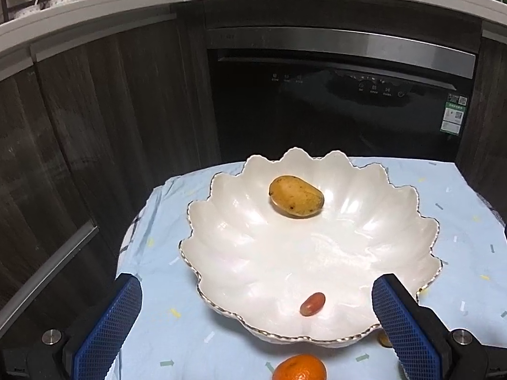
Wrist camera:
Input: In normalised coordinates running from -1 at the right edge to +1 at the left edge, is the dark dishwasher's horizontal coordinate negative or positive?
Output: negative
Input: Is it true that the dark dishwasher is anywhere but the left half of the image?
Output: yes
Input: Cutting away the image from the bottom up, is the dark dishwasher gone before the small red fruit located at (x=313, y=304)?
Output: no
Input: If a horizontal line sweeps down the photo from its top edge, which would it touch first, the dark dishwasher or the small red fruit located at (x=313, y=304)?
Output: the dark dishwasher
